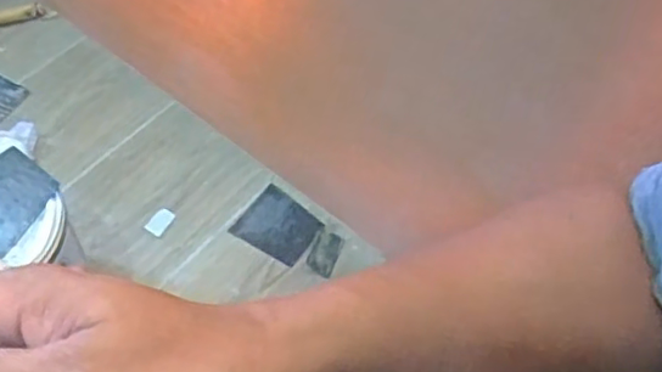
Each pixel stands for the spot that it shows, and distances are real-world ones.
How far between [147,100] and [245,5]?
0.968ft

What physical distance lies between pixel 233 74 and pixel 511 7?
399 millimetres

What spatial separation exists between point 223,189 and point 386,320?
706mm

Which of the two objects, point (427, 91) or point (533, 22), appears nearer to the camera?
point (533, 22)

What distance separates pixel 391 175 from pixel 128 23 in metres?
0.47

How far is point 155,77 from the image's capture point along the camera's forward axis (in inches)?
40.18

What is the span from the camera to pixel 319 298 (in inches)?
11.36

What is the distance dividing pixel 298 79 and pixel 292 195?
22.5 centimetres

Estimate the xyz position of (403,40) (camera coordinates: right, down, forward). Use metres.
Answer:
(0.068, -0.140, 0.679)

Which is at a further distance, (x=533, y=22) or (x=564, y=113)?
(x=564, y=113)

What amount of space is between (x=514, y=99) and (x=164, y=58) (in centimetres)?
51.4

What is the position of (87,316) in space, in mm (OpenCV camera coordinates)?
(-85, 45, 239)

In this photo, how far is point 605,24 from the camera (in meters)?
0.54

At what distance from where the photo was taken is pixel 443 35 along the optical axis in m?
0.65

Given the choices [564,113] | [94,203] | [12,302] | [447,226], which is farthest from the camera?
[94,203]

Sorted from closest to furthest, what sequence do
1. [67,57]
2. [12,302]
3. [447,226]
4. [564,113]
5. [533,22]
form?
[12,302] < [533,22] < [564,113] < [447,226] < [67,57]

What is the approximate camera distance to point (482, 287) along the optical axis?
0.32 meters

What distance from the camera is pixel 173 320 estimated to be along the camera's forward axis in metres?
0.25

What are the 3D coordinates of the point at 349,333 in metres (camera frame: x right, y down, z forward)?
(0.006, 0.057, 0.280)

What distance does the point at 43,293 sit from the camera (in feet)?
0.81

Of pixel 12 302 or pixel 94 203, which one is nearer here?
pixel 12 302

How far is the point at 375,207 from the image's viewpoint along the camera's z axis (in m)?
0.87

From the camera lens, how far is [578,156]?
0.70 m
